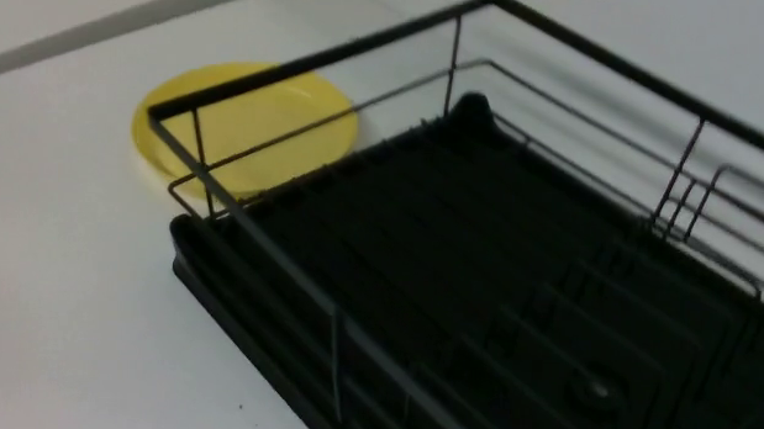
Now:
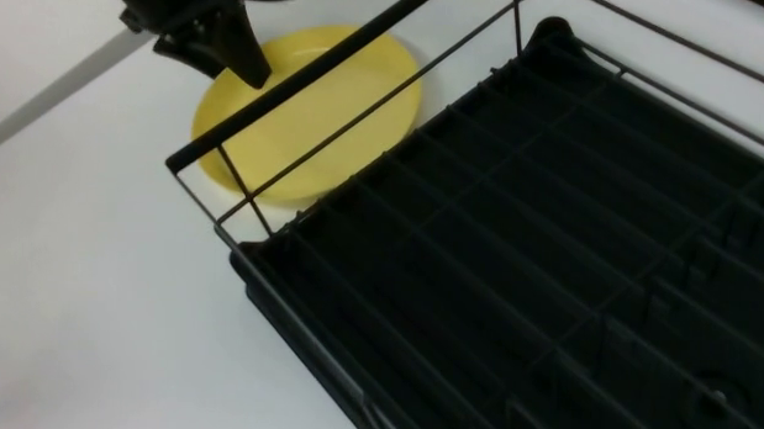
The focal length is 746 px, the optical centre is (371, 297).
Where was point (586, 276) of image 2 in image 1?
[497, 288]
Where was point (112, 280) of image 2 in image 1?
[32, 238]
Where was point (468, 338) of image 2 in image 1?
[394, 323]
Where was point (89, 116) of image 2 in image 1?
[21, 92]
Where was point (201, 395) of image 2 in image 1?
[121, 350]
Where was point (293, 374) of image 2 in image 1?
[219, 341]
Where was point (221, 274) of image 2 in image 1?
[151, 247]
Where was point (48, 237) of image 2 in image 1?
out of view
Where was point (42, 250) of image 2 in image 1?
out of view
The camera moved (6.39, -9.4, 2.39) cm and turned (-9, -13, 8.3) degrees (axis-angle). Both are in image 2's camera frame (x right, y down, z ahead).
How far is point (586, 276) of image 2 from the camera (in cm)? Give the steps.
In image 1: (497, 288)
Lens distortion: small
Without the rotation = (497, 288) rotated by (9, 13, -8.3) degrees = (673, 132)
Parallax in y = 132 - 276 = -144 px
Pixels from centre = 132 - 297 = -165 px
Depth = (focal length · move down - pixels from centre · move ahead) / parallax = (746 · (-9.4) - (-165) · 2.39) / (-144) = (-7012.4 - (-394.35)) / (-144) = -6618.05 / (-144) = 46.0 cm
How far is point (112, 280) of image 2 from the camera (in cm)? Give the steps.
In image 1: (32, 238)
Lens distortion: small
Without the rotation = (32, 238) rotated by (9, 13, -8.3) degrees = (203, 162)
Parallax in y = 162 - 280 = -118 px
Pixels from centre = 162 - 297 = -135 px
Depth = (focal length · move down - pixels from centre · move ahead) / parallax = (746 · (-9.4) - (-135) · 2.39) / (-118) = (-7012.4 - (-322.65)) / (-118) = -6689.75 / (-118) = 56.7 cm
